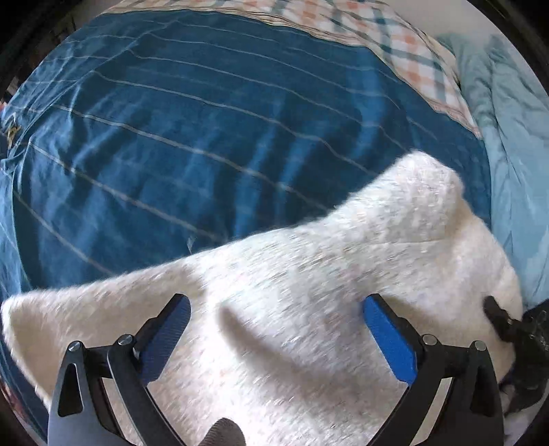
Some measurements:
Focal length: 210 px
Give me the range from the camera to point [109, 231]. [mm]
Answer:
135 millimetres.
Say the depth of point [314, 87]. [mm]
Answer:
198 millimetres.
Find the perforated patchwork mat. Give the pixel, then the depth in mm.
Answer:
I don't see any perforated patchwork mat in this image.
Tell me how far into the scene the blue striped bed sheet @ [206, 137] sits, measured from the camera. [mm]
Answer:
166 millimetres.
